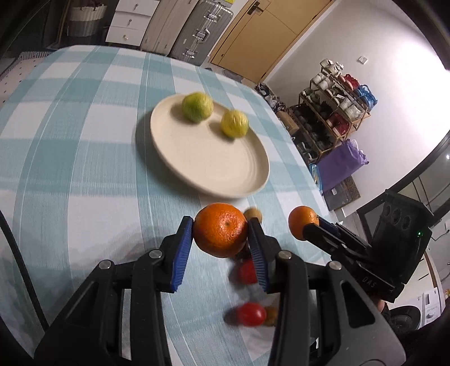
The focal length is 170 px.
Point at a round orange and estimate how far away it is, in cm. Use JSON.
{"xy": [220, 234], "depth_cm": 10.7}
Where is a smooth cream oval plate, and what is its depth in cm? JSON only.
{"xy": [213, 168], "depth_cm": 24.6}
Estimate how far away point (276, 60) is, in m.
2.382
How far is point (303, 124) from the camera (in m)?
1.663
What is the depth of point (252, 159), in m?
0.304
